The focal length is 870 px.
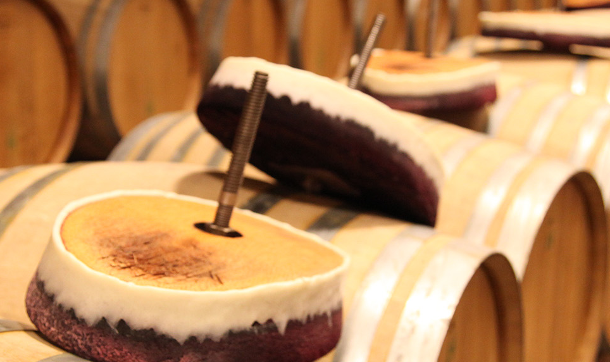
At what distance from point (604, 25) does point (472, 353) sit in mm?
2058

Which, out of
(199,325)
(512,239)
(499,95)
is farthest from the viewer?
(499,95)

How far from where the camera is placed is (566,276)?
1.99m

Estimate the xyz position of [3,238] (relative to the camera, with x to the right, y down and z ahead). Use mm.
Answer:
(-482, 93, 1384)

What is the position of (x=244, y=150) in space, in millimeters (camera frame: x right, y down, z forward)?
(-77, -38, 1118)

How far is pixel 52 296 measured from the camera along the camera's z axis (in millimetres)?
988

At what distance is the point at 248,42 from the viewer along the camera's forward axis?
12.1 ft

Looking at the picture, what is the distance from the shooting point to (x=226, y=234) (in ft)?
3.69

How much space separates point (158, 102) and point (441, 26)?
2.60 meters

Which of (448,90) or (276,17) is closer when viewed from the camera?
(448,90)

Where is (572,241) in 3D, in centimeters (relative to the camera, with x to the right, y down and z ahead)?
(60, 14, 198)

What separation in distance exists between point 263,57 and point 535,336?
220 cm

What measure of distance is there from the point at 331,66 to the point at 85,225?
10.7 feet

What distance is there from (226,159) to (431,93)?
1.78 ft

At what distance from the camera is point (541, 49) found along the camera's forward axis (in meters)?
3.40

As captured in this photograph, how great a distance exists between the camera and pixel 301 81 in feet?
4.04

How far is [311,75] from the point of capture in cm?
124

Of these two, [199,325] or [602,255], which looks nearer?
[199,325]

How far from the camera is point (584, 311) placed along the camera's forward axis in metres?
2.16

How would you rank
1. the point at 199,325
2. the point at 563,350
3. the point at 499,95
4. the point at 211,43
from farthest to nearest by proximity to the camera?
the point at 211,43, the point at 499,95, the point at 563,350, the point at 199,325

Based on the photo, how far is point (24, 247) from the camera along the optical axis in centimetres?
136

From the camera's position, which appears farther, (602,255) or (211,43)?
(211,43)

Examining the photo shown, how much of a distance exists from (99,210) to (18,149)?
1774 millimetres
